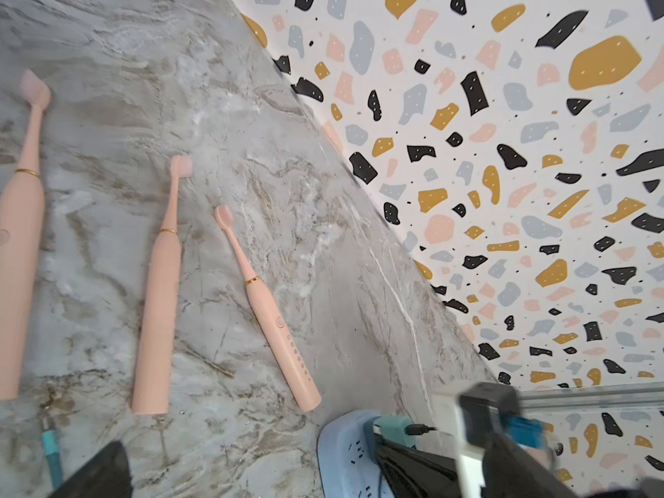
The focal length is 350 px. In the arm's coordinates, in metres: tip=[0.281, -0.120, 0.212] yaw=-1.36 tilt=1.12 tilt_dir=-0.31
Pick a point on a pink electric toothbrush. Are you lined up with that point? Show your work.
Pink electric toothbrush: pixel (152, 379)
Spot straight below the gripper: (76, 440)
Error right in the picture ≈ 0.034 m
Error up in the picture ≈ 0.037 m
Picture right, in the arm's axes = (cos(yaw), sin(yaw)) = (cos(-1.36), sin(-1.36)) = (0.209, -0.978)
Picture up, in the arm's axes = (-sin(yaw), cos(yaw)) = (0.978, 0.209)
Move = error right × picture right + error up × picture up = 0.034 × (0.209, -0.978) + 0.037 × (0.978, 0.209) = (0.043, -0.026) m
Target = tip + move = (0.281, -0.120) + (0.043, -0.026) = (0.324, -0.146) m
Distance to move = √(0.043² + (-0.026)²) = 0.050 m
Lined up (within 0.02 m)? 0.050 ≥ 0.02, so no
